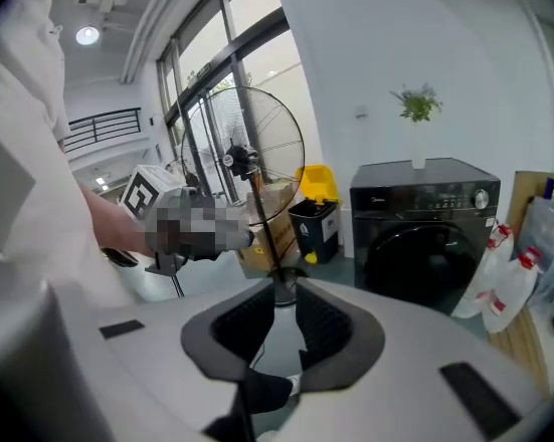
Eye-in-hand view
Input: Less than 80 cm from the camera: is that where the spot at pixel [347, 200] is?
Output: No
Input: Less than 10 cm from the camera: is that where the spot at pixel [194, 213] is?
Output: No
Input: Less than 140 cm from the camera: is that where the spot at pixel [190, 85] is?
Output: No
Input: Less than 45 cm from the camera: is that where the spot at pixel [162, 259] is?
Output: Yes
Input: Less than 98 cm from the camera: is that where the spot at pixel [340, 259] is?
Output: No
